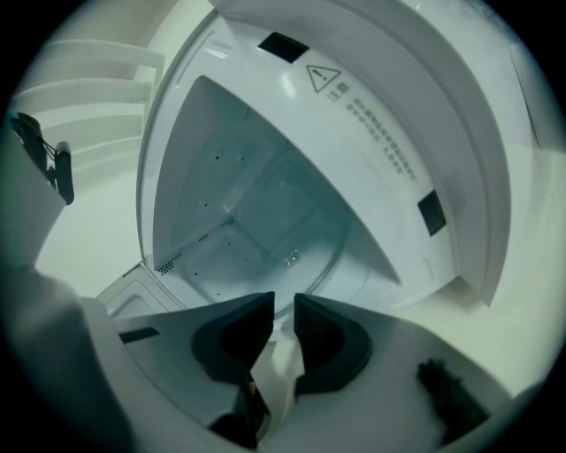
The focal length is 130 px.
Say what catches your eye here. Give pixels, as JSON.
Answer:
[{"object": "warning-triangle label", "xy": [324, 76]}]

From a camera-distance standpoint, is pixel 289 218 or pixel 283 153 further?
pixel 289 218

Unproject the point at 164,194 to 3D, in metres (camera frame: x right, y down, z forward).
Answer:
(-0.106, -0.031, 0.093)

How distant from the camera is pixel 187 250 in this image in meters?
0.240

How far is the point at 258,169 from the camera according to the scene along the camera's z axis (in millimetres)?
276

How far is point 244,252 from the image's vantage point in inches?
14.43

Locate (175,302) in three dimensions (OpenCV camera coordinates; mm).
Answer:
(-187, 125, 175)

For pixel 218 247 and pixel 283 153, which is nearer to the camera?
pixel 283 153

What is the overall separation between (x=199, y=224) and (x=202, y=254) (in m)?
0.074

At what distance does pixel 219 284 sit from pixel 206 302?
0.056 meters

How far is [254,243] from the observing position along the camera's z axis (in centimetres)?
39.5

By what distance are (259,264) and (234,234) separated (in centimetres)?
11.1

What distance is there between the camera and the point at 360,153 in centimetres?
4.2

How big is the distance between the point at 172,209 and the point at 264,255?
299mm

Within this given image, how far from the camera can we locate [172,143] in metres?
0.066

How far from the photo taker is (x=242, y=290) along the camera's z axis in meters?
0.294

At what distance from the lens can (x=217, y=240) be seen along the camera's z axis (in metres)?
0.321

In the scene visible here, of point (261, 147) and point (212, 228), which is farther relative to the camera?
point (212, 228)
